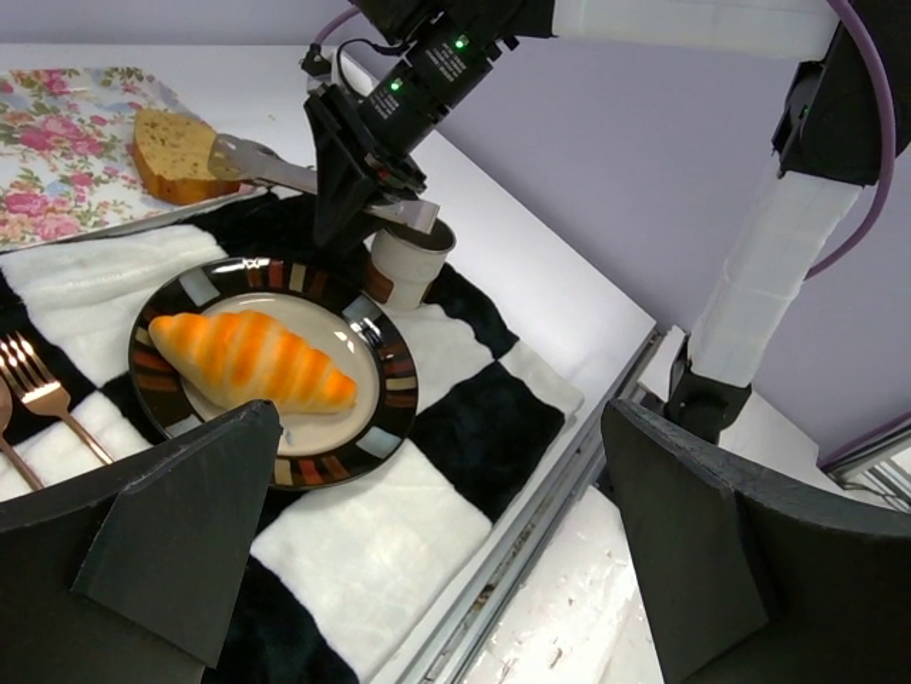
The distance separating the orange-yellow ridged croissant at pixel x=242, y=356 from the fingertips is 277 mm.
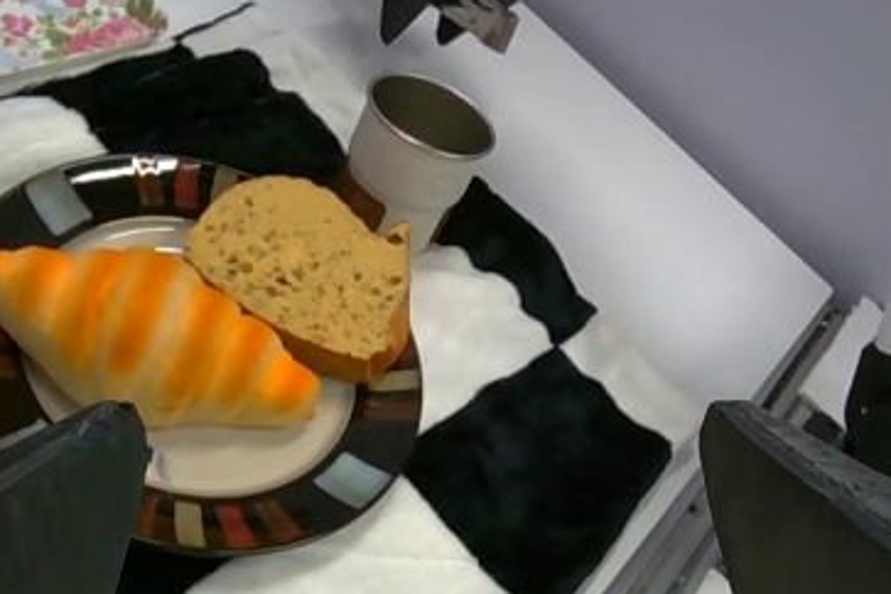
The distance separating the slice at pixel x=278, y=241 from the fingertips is 346 mm.
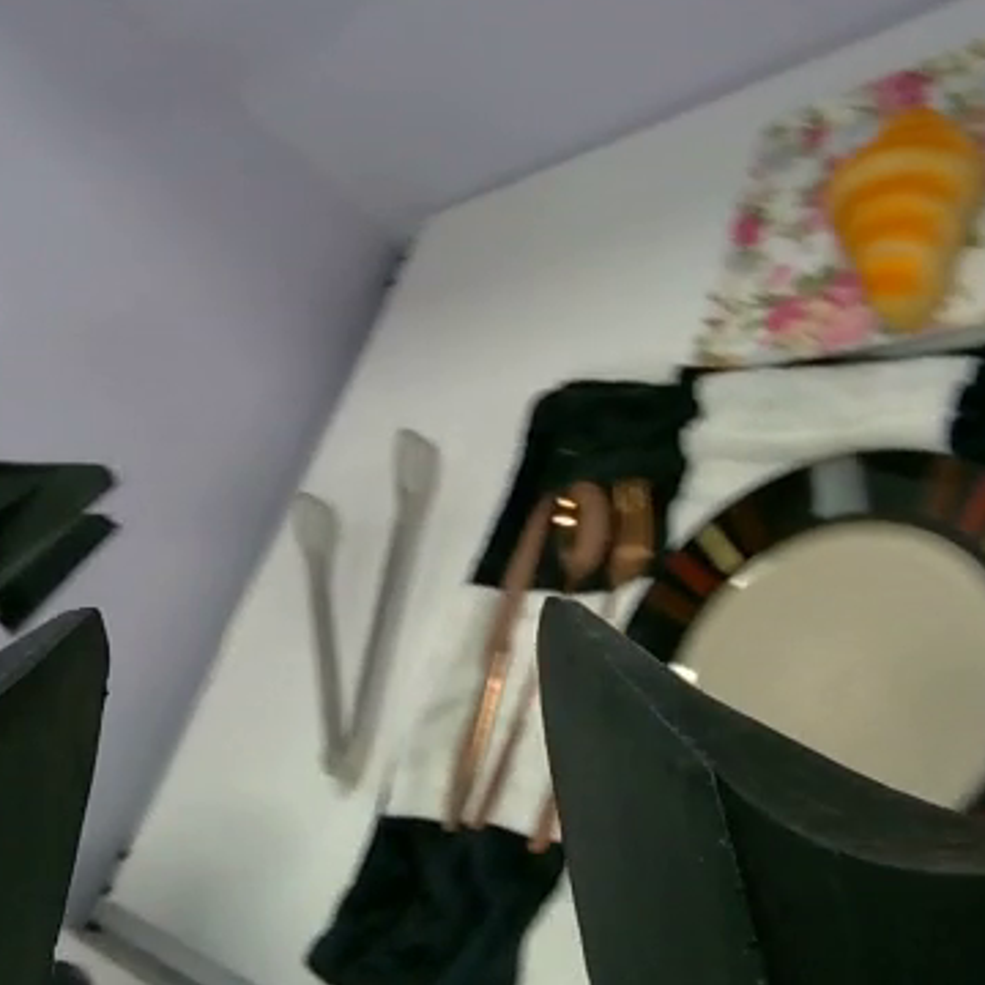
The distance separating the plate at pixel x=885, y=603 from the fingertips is 393 mm.
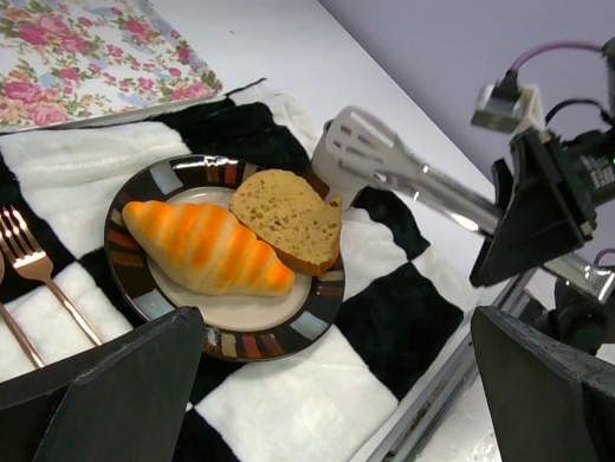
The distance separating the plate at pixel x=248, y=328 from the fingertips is 270 mm.
